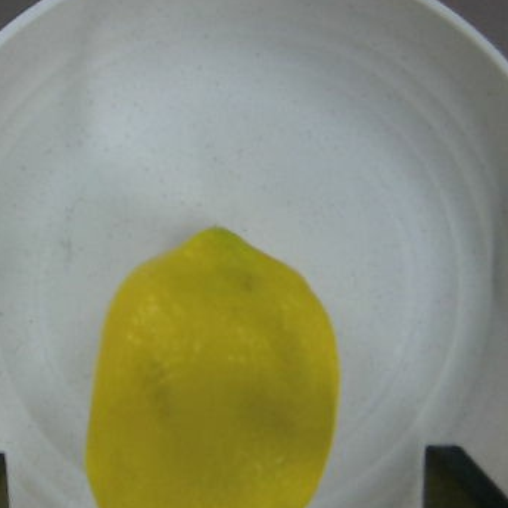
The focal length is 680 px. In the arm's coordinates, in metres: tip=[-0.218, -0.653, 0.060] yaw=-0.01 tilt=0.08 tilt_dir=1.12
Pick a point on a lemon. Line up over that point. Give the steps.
Lemon: pixel (214, 401)
Spot straight below the gripper: (211, 466)
Offset right in the picture ≈ 0.000 m
Offset up in the picture ≈ 0.018 m
Picture right, in the arm's axes = (cos(yaw), sin(yaw)) = (cos(-0.01), sin(-0.01)) = (1.000, -0.010)
Picture up, in the arm's axes = (-sin(yaw), cos(yaw)) = (0.010, 1.000)
Move = offset right × picture right + offset up × picture up = 0.000 × (1.000, -0.010) + 0.018 × (0.010, 1.000) = (0.000, 0.018) m
Goal = tip + move = (-0.218, -0.653) + (0.000, 0.018) = (-0.218, -0.635) m
Length of the move = √(0.000² + 0.018²) = 0.018 m
Lined up already (within 0.02 m)? 0.018 < 0.02, so yes
